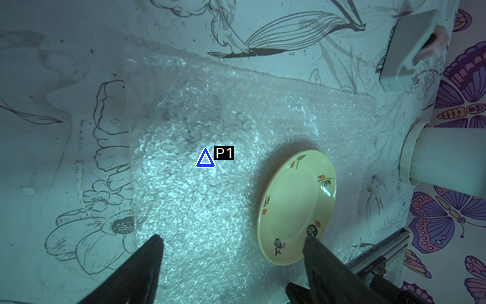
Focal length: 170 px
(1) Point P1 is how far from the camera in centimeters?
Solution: 17.0 centimetres.
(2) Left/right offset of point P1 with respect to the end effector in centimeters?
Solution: Left 3.1 centimetres.
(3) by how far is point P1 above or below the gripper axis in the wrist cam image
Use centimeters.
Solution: Up 0.4 centimetres.
